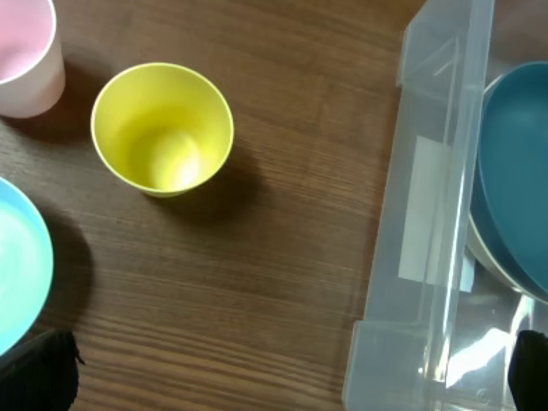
How far back from the lens is the surface at (324, 61)? Answer in centimetres. Maybe 37.7 cm.
distance from the surface at (306, 60) to the surface at (370, 382)? Answer in centimetres. Around 25.2 cm, point to point.
is the surface at (370, 382) behind the surface at (306, 60) depth-wise
Reply YES or NO. NO.
Estimate how far from the lens the surface at (393, 96) is. Answer in centimetres. Close to 38.8 cm.
Work out how far the surface at (108, 24) is from the camera's viewpoint. Answer in centimetres. Approximately 34.0 cm.
Estimate the true distance between the surface at (108, 24) and the surface at (306, 339). Answer in centimetres. Close to 27.8 cm.
Estimate depth: the surface at (254, 355). Answer in centimetres. 33.0 cm.
Say how far the surface at (324, 61) is from the surface at (393, 96). Answer in centimetres. roughly 6.8 cm
